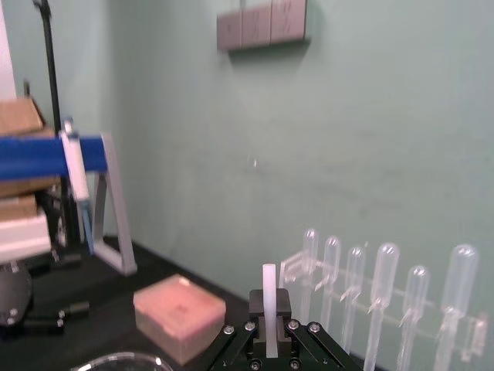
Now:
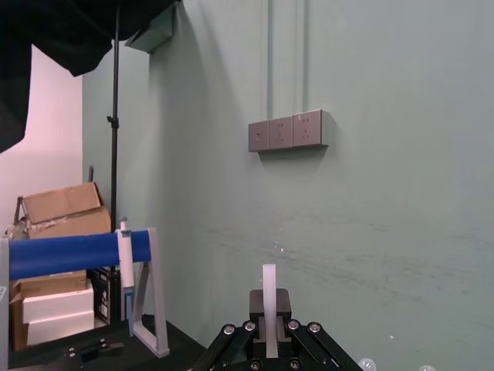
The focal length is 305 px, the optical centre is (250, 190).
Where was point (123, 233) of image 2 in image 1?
[69, 137]
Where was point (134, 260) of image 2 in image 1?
[87, 169]
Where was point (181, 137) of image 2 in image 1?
[133, 38]
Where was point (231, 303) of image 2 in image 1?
[199, 222]
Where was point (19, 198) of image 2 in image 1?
out of view
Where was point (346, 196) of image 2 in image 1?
[329, 100]
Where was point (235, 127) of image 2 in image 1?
[200, 22]
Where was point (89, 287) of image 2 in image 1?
[41, 215]
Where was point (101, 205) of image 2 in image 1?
[43, 124]
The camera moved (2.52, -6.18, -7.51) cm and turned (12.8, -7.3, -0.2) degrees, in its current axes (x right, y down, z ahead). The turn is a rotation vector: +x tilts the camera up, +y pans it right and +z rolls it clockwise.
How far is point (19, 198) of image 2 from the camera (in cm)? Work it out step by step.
Match in image 1: out of view, so can't triangulate
Depth by eye ≈ 154.5 cm
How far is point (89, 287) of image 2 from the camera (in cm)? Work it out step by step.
Match in image 1: (41, 215)
Lens distortion: small
Without the rotation = (41, 215) rotated by (-12.8, 7.3, 0.2) degrees = (86, 281)
Shift in y = 281 - 287 = -6 px, too small to triangulate
Depth by eye ≈ 163.3 cm
